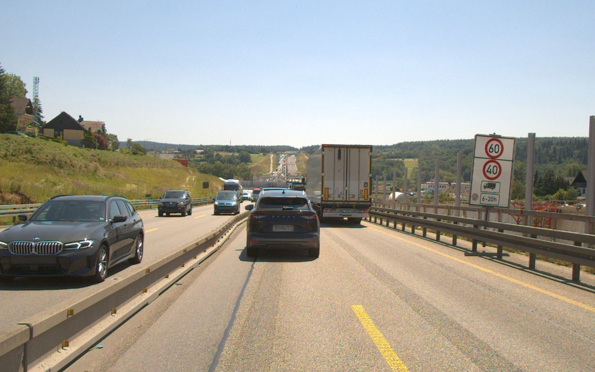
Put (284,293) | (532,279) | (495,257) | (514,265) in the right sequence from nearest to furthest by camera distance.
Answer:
1. (284,293)
2. (532,279)
3. (514,265)
4. (495,257)

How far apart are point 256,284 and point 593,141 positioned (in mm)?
14721

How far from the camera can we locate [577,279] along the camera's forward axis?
38.0ft

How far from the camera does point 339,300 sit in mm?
9006

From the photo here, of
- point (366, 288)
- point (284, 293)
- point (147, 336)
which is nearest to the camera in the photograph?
point (147, 336)

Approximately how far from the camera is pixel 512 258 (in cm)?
1527

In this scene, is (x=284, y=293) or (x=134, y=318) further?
(x=284, y=293)

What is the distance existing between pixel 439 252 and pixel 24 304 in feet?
37.5

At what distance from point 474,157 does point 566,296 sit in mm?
8273

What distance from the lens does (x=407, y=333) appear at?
6772 mm

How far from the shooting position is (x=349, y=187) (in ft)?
99.2

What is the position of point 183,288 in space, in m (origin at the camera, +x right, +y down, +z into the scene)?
(-1.85, 1.58, 9.58)

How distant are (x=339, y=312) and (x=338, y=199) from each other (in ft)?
73.6

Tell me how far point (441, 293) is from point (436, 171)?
31.3m

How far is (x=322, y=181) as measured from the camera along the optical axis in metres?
29.9

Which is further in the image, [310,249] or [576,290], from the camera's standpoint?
[310,249]

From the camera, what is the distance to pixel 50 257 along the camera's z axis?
10.4 m

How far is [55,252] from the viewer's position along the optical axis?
10446 mm

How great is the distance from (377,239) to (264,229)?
322 inches

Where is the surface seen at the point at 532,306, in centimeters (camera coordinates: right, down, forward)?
(340, 166, 865)

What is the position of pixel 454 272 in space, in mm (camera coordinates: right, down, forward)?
(3237, 1702, 12301)

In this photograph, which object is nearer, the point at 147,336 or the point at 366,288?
the point at 147,336

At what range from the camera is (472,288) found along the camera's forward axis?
10243mm
